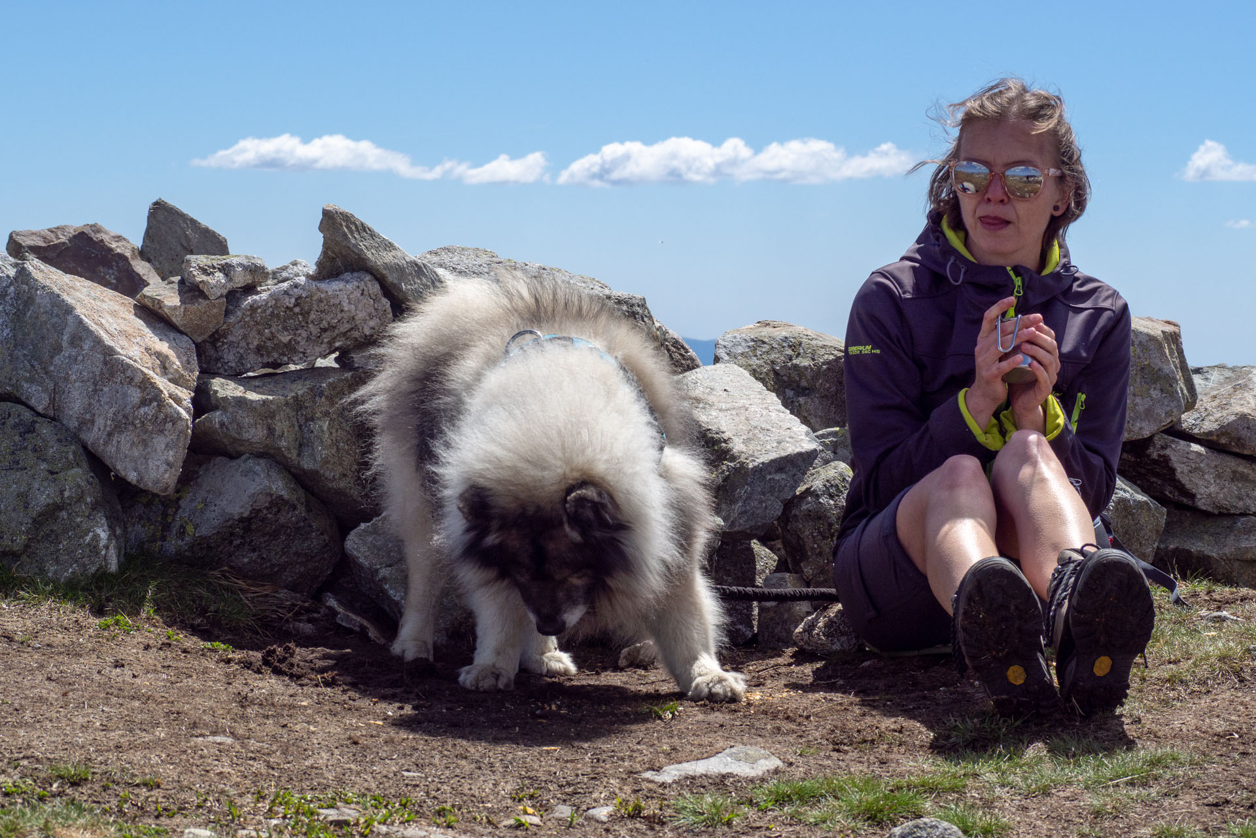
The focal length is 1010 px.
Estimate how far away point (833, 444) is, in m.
6.059
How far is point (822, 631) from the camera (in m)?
4.508
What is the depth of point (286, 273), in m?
5.496
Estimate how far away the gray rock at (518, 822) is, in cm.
246.3
